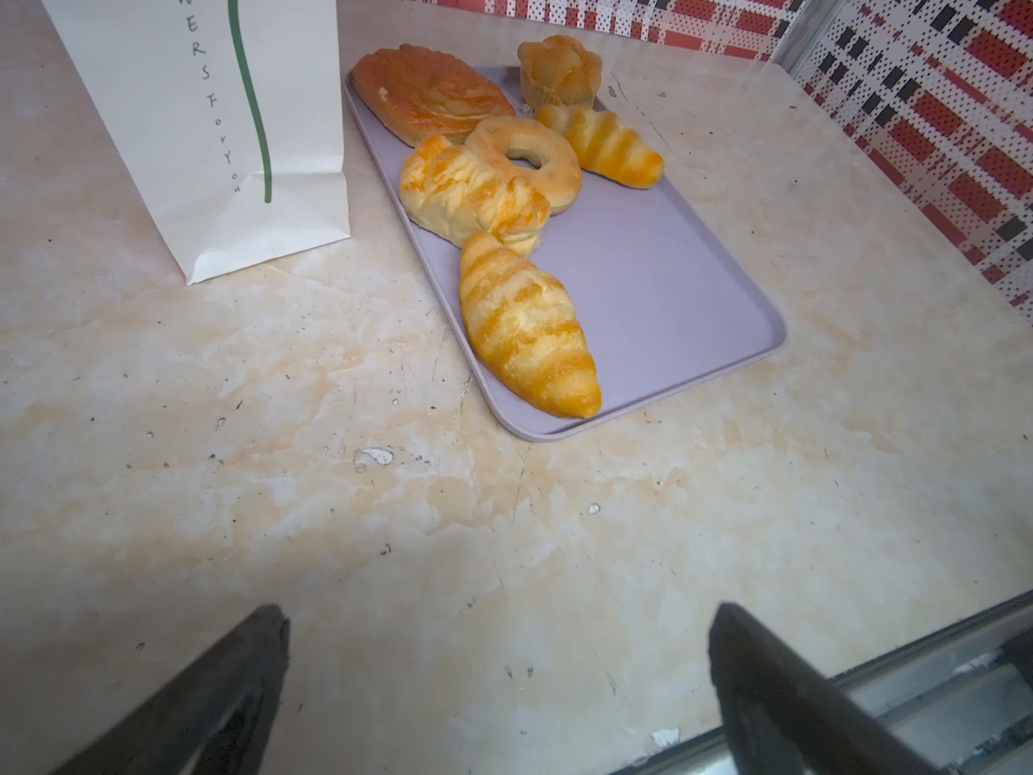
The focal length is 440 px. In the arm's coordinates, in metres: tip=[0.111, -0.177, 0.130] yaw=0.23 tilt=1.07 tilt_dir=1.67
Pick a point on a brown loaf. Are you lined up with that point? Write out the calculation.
Brown loaf: at (427, 91)
Spot straight below the gripper: (429, 665)
Gap right in the image ≈ -0.034 m
Gap up in the image ≈ 0.380 m
Image right, in the arm's axes = (cos(yaw), sin(yaw)) = (cos(0.23), sin(0.23)) = (0.974, 0.228)
Image up, in the arm's axes = (-sin(yaw), cos(yaw)) = (-0.228, 0.974)
Move = gap right * image right + gap up * image up = -0.034 * (0.974, 0.228) + 0.380 * (-0.228, 0.974) = (-0.120, 0.362) m
Target = tip + move = (0.111, -0.177) + (-0.120, 0.362) = (-0.009, 0.185) m
Distance to move = sqrt((-0.120)^2 + 0.362^2) = 0.381 m
Lined up (within 0.02 m)? 0.381 >= 0.02, so no
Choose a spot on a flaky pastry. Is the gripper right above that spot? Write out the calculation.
Flaky pastry: at (465, 194)
Spot straight below the gripper: (429, 665)
Gap right in the image ≈ 0.001 m
Gap up in the image ≈ 0.262 m
Image right, in the arm's axes = (cos(yaw), sin(yaw)) = (cos(0.23), sin(0.23)) = (0.974, 0.228)
Image up, in the arm's axes = (-sin(yaw), cos(yaw)) = (-0.228, 0.974)
Move = gap right * image right + gap up * image up = 0.001 * (0.974, 0.228) + 0.262 * (-0.228, 0.974) = (-0.059, 0.255) m
Target = tip + move = (0.111, -0.177) + (-0.059, 0.255) = (0.052, 0.078) m
Distance to move = sqrt((-0.059)^2 + 0.255^2) = 0.262 m
Lined up (within 0.02 m)? 0.262 >= 0.02, so no
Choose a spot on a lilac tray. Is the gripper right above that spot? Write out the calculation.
Lilac tray: at (658, 288)
Spot straight below the gripper: (429, 665)
Gap right in the image ≈ 0.167 m
Gap up in the image ≈ 0.245 m
Image right, in the arm's axes = (cos(yaw), sin(yaw)) = (cos(0.23), sin(0.23)) = (0.974, 0.228)
Image up, in the arm's axes = (-sin(yaw), cos(yaw)) = (-0.228, 0.974)
Move = gap right * image right + gap up * image up = 0.167 * (0.974, 0.228) + 0.245 * (-0.228, 0.974) = (0.107, 0.277) m
Target = tip + move = (0.111, -0.177) + (0.107, 0.277) = (0.218, 0.100) m
Distance to move = sqrt(0.107^2 + 0.277^2) = 0.297 m
Lined up (within 0.02 m)? 0.297 >= 0.02, so no
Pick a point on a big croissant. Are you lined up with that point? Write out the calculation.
Big croissant: at (527, 328)
Spot straight below the gripper: (429, 665)
Gap right in the image ≈ 0.042 m
Gap up in the image ≈ 0.156 m
Image right, in the arm's axes = (cos(yaw), sin(yaw)) = (cos(0.23), sin(0.23)) = (0.974, 0.228)
Image up, in the arm's axes = (-sin(yaw), cos(yaw)) = (-0.228, 0.974)
Move = gap right * image right + gap up * image up = 0.042 * (0.974, 0.228) + 0.156 * (-0.228, 0.974) = (0.005, 0.162) m
Target = tip + move = (0.111, -0.177) + (0.005, 0.162) = (0.116, -0.015) m
Distance to move = sqrt(0.005^2 + 0.162^2) = 0.162 m
Lined up (within 0.02 m)? 0.162 >= 0.02, so no
